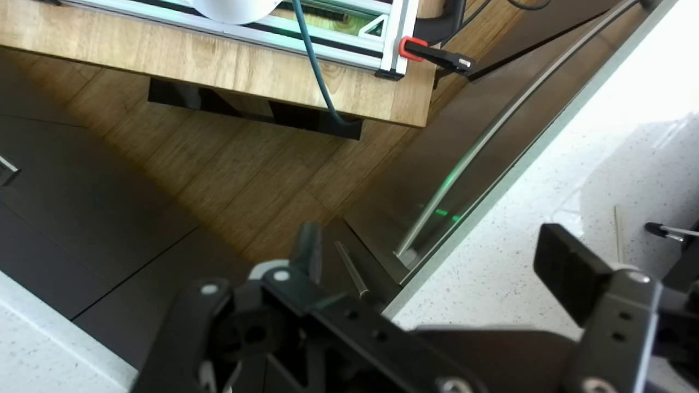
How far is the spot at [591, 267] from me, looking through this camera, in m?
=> From where the picture was taken, the spot at [591, 267] is about 0.125 m away.
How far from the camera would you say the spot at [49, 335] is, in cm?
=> From where the picture was taken, the spot at [49, 335] is about 41.0 cm away.
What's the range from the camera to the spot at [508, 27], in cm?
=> The camera is separated from the spot at [508, 27] by 140.2 cm.
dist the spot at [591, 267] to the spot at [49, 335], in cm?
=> The segment joining the spot at [591, 267] and the spot at [49, 335] has a length of 49.3 cm.
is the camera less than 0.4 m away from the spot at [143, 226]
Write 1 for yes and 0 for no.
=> 0
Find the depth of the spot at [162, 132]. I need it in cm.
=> In camera coordinates, the spot at [162, 132] has a depth of 131.3 cm.
